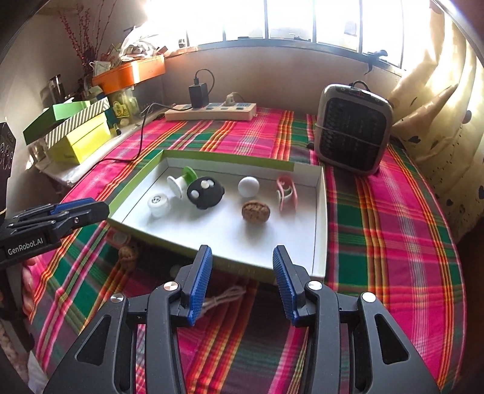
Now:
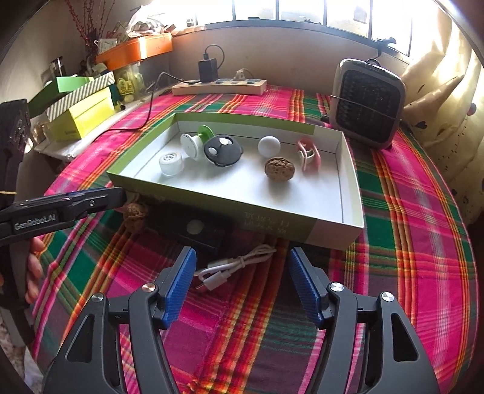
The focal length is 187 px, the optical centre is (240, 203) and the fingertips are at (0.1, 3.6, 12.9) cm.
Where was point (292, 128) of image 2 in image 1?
[272, 165]
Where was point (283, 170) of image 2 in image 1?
[257, 215]
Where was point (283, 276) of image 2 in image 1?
[251, 313]
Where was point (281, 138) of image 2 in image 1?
[263, 175]
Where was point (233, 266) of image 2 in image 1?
[208, 304]
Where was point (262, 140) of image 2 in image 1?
[242, 181]
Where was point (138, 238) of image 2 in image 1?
[132, 274]
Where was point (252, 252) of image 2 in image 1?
[224, 294]
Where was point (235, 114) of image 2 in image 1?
[219, 152]
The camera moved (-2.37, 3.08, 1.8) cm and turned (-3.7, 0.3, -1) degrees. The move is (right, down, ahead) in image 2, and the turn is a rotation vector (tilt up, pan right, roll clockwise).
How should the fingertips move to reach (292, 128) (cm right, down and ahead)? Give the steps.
Same point in image 1: (272, 165)
Lens distortion: too large to triangulate
Estimated depth ≈ 21.3 cm
Right of the camera ≈ 6.5 cm
Down from the camera ≈ -9.3 cm
Offset = (right, down, depth) - fingertips = (6.5, -9.3, 21.3) - (0.1, 3.6, 12.9) = (6.4, -12.9, 8.4) cm
Is that point where the fingertips would close? no
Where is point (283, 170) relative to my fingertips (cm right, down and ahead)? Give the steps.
Same point in image 1: (257, 215)
Lens distortion: small
Corrected for the turn = (257, 215) rotated by (3.7, -0.3, 1) degrees = (256, 203)
Parallax in y = 203 - 170 = 33 px
Pixels from centre = 203 - 203 = 0 px
Depth = (focal length · move down - pixels from centre · move ahead) / parallax = (187 · 3.08 - 0 · 1.8) / 33 = (575.96 - 0) / 33 = 575.96 / 33 = 17.5 cm
Right of the camera = (x - centre x) · depth / focal length = (283 - 240) · 17.5 / 187 = 4.0 cm
Down from the camera = (y - centre y) · depth / focal length = (170 - 203) · 17.5 / 187 = -3.1 cm
Offset = (right, down, depth) - fingertips = (4.0, -3.1, 17.5) - (0.1, 3.6, 12.9) = (3.9, -6.7, 4.6) cm
Is that point where the fingertips would close? no
